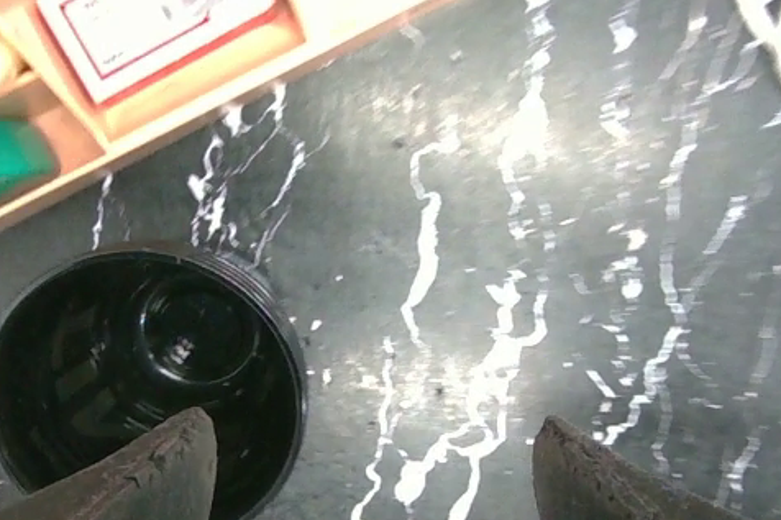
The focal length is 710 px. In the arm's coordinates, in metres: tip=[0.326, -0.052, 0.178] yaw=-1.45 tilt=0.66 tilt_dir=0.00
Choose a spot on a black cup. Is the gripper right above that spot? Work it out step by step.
Black cup: at (143, 368)
Going straight down, the gripper lands at: (342, 296)
Error right in the picture ≈ -0.079 m
Error up in the picture ≈ -0.023 m
Picture right, in the arm's axes = (cos(yaw), sin(yaw)) = (cos(-1.45), sin(-1.45)) = (0.121, -0.993)
Picture up, in the arm's axes = (-sin(yaw), cos(yaw)) = (0.993, 0.121)
Move = error right × picture right + error up × picture up = -0.079 × (0.121, -0.993) + (-0.023) × (0.993, 0.121) = (-0.032, 0.076) m
Goal = tip + move = (0.326, -0.052) + (-0.032, 0.076) = (0.294, 0.024) m
Distance to move = √((-0.032)² + 0.076²) = 0.082 m
Lined up (within 0.02 m)? 0.082 ≥ 0.02, so no
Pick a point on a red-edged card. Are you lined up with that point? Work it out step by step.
Red-edged card: at (159, 5)
Going straight down, the gripper lands at: (342, 296)
Error right in the picture ≈ -0.061 m
Error up in the picture ≈ 0.106 m
Picture right, in the arm's axes = (cos(yaw), sin(yaw)) = (cos(-1.45), sin(-1.45)) = (0.121, -0.993)
Picture up, in the arm's axes = (-sin(yaw), cos(yaw)) = (0.993, 0.121)
Move = error right × picture right + error up × picture up = -0.061 × (0.121, -0.993) + 0.106 × (0.993, 0.121) = (0.098, 0.073) m
Goal = tip + move = (0.326, -0.052) + (0.098, 0.073) = (0.424, 0.021) m
Distance to move = √(0.098² + 0.073²) = 0.122 m
Lined up (within 0.02 m)? 0.122 ≥ 0.02, so no
